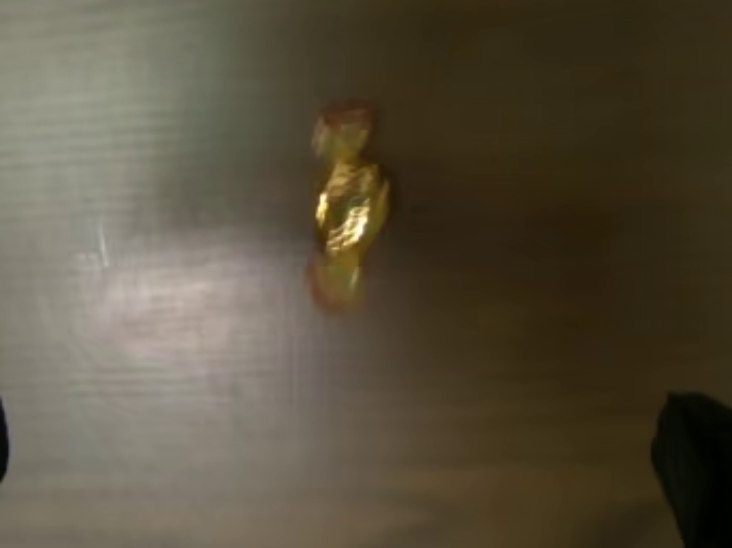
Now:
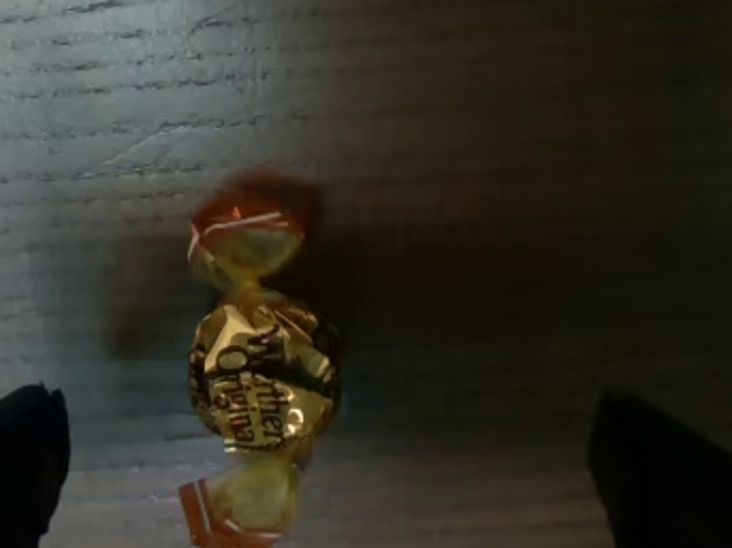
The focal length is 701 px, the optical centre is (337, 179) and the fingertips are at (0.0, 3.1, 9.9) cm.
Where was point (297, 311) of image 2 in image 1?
[369, 168]
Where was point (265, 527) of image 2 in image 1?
[345, 301]
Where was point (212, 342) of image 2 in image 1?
[326, 182]
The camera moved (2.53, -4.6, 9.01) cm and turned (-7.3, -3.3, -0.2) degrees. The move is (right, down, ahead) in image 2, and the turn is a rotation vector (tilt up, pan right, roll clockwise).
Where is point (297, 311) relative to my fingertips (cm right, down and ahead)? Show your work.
Same point in image 1: (369, 168)
Lens distortion: small
Without the rotation = (369, 168) rotated by (7.3, 3.3, 0.2) degrees = (410, 78)
Parallax in y = 78 - 311 = -233 px
Pixels from centre = 78 - 179 = -101 px
Depth = (focal length × move down - pixels from centre × move ahead) / parallax = (701 × (-4.6) - (-101) × 9.01) / (-233) = (-3224.6 - (-910.01)) / (-233) = -2314.59 / (-233) = 9.9 cm
Right of the camera = (x - centre x) × depth / focal length = (297 - 337) × 9.9 / 701 = -0.6 cm
Down from the camera = (y - centre y) × depth / focal length = (311 - 179) × 9.9 / 701 = 1.9 cm
From the fingertips = (right, down, depth) - fingertips = (-0.6, 1.9, 9.9) - (0.0, 3.1, 9.9) = (-0.6, -1.2, 0.0) cm
Is that point where the fingertips would close? maybe
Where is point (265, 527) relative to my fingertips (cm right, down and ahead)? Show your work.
Same point in image 1: (345, 301)
Lens distortion: small
Without the rotation = (345, 301) rotated by (7.3, 3.3, 0.2) degrees = (385, 211)
Parallax in y = 211 - 527 = -316 px
Pixels from centre = 211 - 179 = 32 px
Depth = (focal length × move down - pixels from centre × move ahead) / parallax = (701 × (-4.6) - 32 × 9.01) / (-316) = (-3224.6 - 288.32) / (-316) = -3512.92 / (-316) = 11.1 cm
Right of the camera = (x - centre x) × depth / focal length = (265 - 337) × 11.1 / 701 = -1.1 cm
Down from the camera = (y - centre y) × depth / focal length = (527 - 179) × 11.1 / 701 = 5.5 cm
From the fingertips = (right, down, depth) - fingertips = (-1.1, 5.5, 11.1) - (0.0, 3.1, 9.9) = (-1.1, 2.4, 1.2) cm
Is that point where the fingertips would close? no
